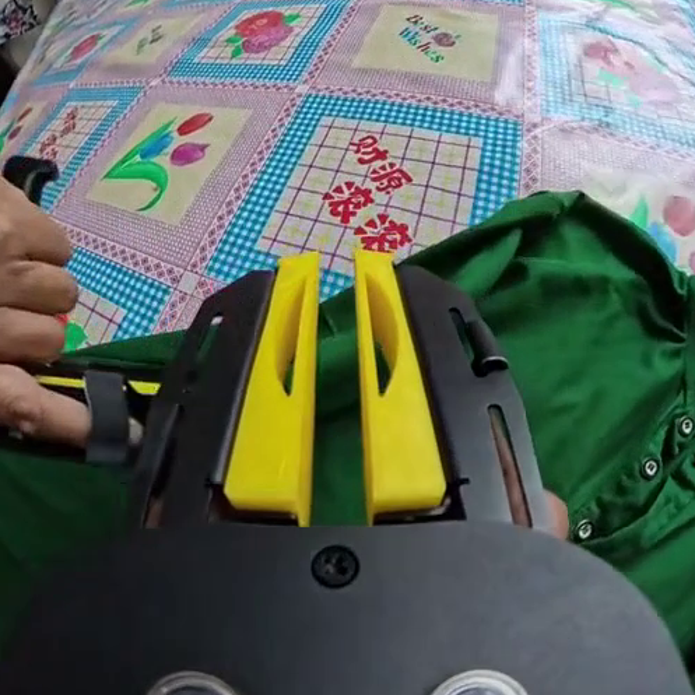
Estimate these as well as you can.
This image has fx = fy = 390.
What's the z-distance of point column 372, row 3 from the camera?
Approximately 43.7 centimeters.
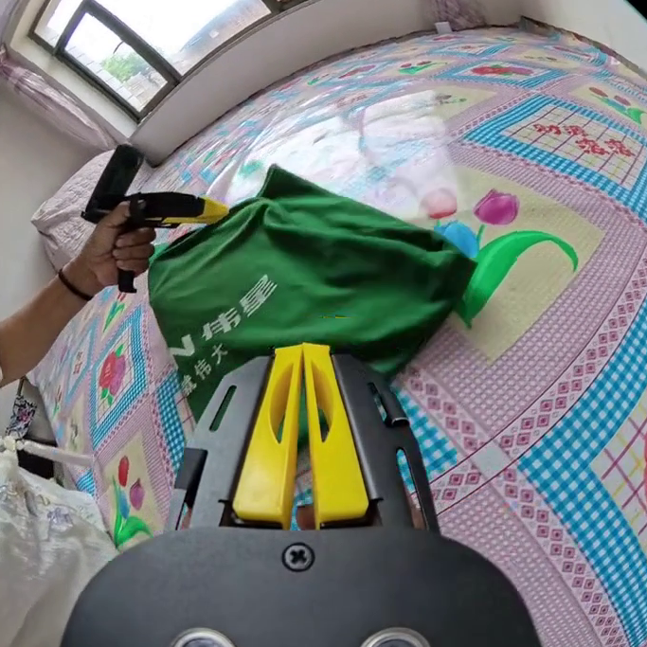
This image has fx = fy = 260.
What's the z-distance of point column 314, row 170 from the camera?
Approximately 41.5 centimeters.
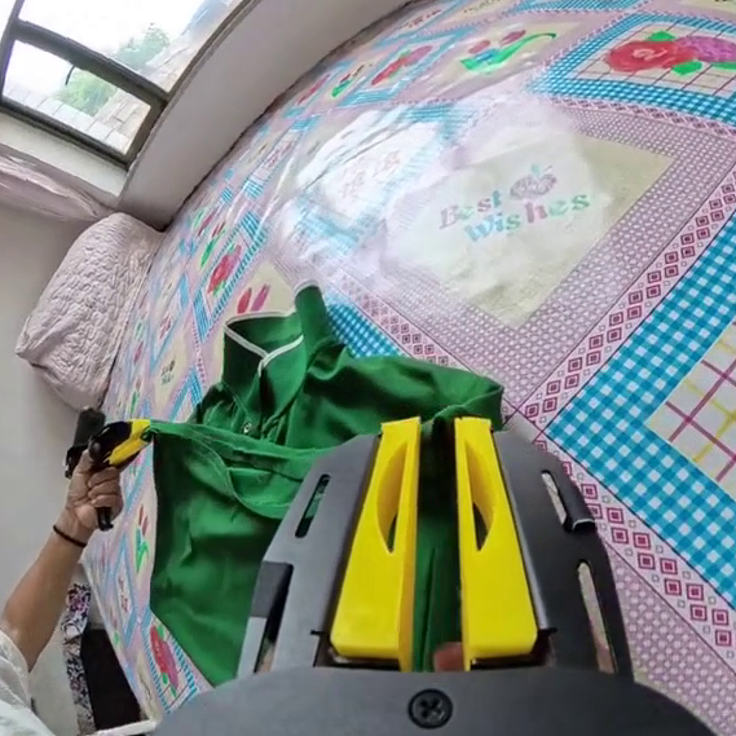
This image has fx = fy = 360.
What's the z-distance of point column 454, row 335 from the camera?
Approximately 25.4 centimeters.
